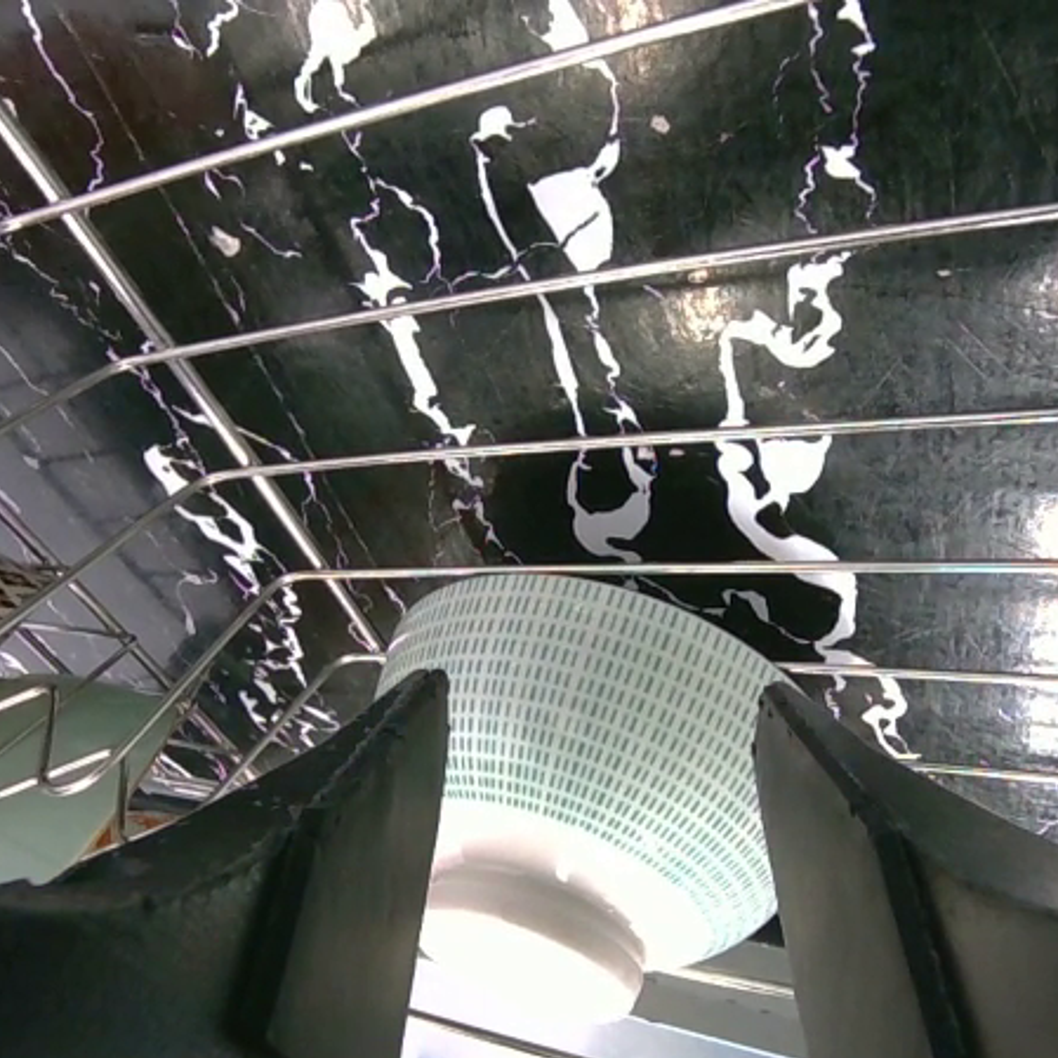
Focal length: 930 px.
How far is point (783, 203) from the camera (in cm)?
14.5
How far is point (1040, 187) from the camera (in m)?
0.13
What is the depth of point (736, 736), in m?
0.18
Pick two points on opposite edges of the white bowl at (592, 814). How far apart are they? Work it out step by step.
Real span: about 9.4 cm
Edges: (570, 1022), (583, 579)
Span in pixels = sqrt((583 - 570)^2 + (1022 - 579)^2) = 443 px
